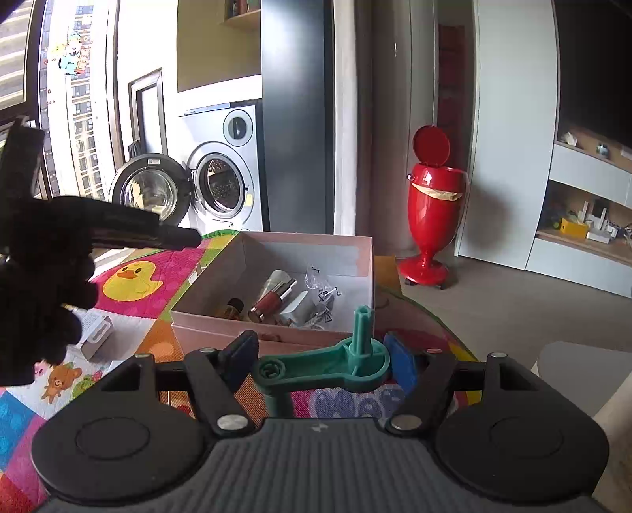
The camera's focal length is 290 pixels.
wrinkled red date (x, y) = Not in this picture
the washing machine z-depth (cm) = 161.9
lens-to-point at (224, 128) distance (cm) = 130.2
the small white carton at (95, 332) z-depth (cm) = 28.9
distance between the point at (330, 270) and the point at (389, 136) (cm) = 107.6
